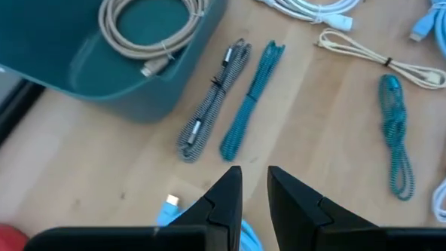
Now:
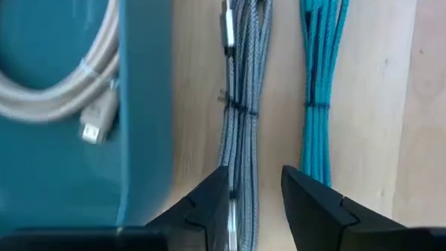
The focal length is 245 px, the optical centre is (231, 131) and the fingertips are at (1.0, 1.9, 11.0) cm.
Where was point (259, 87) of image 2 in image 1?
[230, 83]
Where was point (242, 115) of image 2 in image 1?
[219, 90]
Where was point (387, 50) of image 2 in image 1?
[287, 92]
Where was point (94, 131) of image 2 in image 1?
[147, 72]
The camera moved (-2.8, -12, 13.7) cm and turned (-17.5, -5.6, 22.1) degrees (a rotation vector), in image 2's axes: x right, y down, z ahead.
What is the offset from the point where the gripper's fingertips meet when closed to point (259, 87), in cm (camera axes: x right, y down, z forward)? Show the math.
In image 1: (230, 83)
Lens distortion: small
Without the rotation = (230, 83) rotated by (17.5, 5.6, -22.1) degrees = (219, -1)
Parallax in y = -1 - 87 = -88 px
Pixels from centre = -1 - 131 = -132 px
Depth = (focal length * move down - pixels from centre * move ahead) / parallax = (245 * (-12) - (-132) * 13.7) / (-88) = (-2940 - (-1808.4)) / (-88) = -1131.6 / (-88) = 12.9 cm
Right of the camera = (x - centre x) * depth / focal length = (259 - 231) * 12.9 / 245 = 1.5 cm
Down from the camera = (y - centre y) * depth / focal length = (87 - 131) * 12.9 / 245 = -2.3 cm
Offset = (right, down, depth) - fingertips = (1.5, -2.3, 12.9) - (1.0, 1.9, 11.0) = (0.5, -4.2, 1.9) cm
Would the fingertips close on that exact spot? no
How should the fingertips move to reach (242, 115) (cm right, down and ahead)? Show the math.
In image 1: (219, 90)
Lens distortion: small
Without the rotation = (219, 90) rotated by (17.5, 5.6, -22.1) degrees = (211, 12)
Parallax in y = 12 - 115 = -103 px
Pixels from centre = 12 - 131 = -119 px
Depth = (focal length * move down - pixels from centre * move ahead) / parallax = (245 * (-12) - (-119) * 13.7) / (-103) = (-2940 - (-1630.3)) / (-103) = -1309.7 / (-103) = 12.7 cm
Right of the camera = (x - centre x) * depth / focal length = (242 - 231) * 12.7 / 245 = 0.6 cm
Down from the camera = (y - centre y) * depth / focal length = (115 - 131) * 12.7 / 245 = -0.8 cm
Offset = (right, down, depth) - fingertips = (0.6, -0.8, 12.7) - (1.0, 1.9, 11.0) = (-0.4, -2.7, 1.7) cm
Would the fingertips close on that exact spot? no
